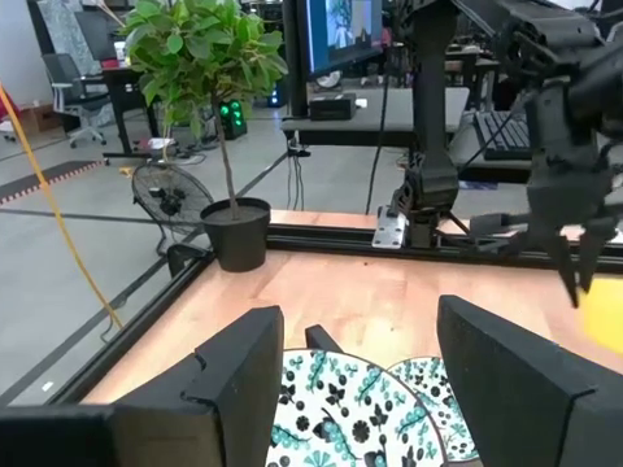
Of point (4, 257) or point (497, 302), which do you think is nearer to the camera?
point (497, 302)

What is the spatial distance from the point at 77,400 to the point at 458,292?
20.58 inches

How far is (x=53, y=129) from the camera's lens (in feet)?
17.323

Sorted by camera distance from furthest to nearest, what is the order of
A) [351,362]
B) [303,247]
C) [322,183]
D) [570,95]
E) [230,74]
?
[322,183]
[303,247]
[230,74]
[570,95]
[351,362]

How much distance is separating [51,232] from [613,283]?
333.6cm

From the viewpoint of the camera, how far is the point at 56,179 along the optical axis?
13.480 feet

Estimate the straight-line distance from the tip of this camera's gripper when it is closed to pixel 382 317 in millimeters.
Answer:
497

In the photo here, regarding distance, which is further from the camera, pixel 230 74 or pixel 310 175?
pixel 310 175

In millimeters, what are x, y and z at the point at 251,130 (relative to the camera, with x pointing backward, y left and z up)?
(-5213, 743, 1273)

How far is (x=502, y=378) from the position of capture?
7.5cm

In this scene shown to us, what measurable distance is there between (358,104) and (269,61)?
25.58 inches

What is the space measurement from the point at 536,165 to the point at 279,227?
0.521m

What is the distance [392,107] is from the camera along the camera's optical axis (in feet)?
3.851

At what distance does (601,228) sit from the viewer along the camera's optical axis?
0.370 meters

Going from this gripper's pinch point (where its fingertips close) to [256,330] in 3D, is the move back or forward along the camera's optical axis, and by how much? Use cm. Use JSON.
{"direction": "back", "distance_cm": 2.4}

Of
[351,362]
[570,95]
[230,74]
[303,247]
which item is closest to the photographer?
[351,362]

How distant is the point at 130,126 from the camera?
4.759 m

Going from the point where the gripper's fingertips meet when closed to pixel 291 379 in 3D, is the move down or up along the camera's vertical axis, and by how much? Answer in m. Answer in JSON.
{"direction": "down", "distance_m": 0.055}

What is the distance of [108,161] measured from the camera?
455.5 centimetres

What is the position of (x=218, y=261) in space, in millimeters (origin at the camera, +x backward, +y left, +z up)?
(-736, 162, -49)

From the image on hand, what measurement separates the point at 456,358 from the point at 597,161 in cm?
35.9

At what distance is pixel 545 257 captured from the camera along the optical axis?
67.0cm

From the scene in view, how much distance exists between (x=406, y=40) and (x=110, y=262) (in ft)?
7.947

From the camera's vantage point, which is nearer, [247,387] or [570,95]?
[247,387]

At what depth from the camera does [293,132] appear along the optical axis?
1165 millimetres

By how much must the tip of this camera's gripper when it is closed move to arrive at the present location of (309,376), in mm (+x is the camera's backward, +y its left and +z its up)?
(-107, 13, -54)

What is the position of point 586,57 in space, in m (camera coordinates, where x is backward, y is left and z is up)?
(-0.361, -0.240, 0.154)
